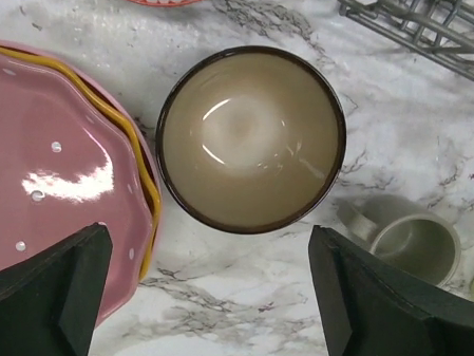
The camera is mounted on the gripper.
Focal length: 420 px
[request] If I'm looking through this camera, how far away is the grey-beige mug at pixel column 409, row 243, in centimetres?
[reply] 32.8 cm
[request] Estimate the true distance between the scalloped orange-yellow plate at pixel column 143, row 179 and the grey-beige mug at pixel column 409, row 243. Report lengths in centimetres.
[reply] 21.5 cm
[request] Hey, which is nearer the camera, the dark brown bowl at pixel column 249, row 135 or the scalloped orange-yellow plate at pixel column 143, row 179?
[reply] The scalloped orange-yellow plate
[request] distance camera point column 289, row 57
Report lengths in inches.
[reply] 9.2 in
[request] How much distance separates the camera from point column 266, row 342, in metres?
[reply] 0.358 m
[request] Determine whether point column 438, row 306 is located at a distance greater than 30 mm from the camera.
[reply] Yes
